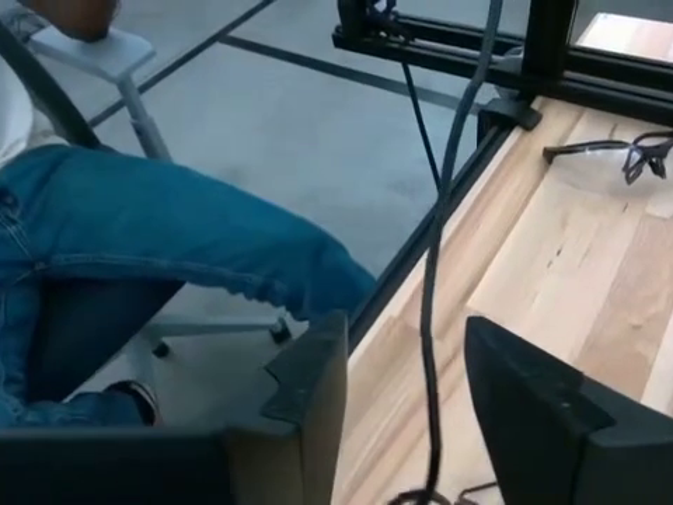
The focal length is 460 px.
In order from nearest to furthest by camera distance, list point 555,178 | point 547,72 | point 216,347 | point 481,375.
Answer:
point 481,375 → point 555,178 → point 547,72 → point 216,347

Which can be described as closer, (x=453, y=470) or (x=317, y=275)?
(x=453, y=470)

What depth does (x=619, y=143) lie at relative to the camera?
0.375m

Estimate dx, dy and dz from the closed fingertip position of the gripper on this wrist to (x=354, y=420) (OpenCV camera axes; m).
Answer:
(-0.005, 0.097, 0.204)

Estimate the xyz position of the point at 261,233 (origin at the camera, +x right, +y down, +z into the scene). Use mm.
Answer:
(-104, -26, 645)

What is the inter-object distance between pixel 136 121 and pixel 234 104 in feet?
3.649

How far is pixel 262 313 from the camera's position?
49.73 inches

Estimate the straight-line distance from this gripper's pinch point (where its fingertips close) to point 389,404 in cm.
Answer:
22.4

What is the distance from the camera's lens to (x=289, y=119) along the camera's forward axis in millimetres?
1789

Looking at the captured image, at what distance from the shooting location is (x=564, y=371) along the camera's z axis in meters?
0.074

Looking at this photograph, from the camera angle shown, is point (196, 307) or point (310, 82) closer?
point (196, 307)

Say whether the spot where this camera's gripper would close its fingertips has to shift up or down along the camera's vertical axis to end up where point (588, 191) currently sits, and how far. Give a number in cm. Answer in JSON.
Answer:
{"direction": "up", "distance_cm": 7.3}

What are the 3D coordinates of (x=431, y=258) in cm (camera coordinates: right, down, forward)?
(7.9, 0.5, 37.1)

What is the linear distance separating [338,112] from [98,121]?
43.53 inches

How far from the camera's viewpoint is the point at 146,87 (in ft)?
7.086

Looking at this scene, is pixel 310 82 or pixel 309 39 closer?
pixel 310 82

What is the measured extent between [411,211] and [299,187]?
1.328 feet

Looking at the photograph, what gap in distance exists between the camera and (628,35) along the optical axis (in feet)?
1.638

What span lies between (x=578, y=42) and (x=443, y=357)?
0.419 m

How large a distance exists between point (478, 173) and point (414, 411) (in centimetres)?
23.5

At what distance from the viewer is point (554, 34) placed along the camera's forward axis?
0.419 metres

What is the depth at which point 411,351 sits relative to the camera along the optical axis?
0.334 metres

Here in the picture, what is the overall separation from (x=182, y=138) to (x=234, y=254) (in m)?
1.379

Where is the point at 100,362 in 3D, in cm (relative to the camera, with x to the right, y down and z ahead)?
(-39.6, 18.5, 78.4)

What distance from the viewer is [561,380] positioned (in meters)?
0.070

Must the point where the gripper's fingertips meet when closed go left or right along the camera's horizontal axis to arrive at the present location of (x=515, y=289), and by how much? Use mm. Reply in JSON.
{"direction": "right", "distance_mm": 122}

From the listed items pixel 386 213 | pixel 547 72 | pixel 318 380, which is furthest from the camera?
pixel 386 213
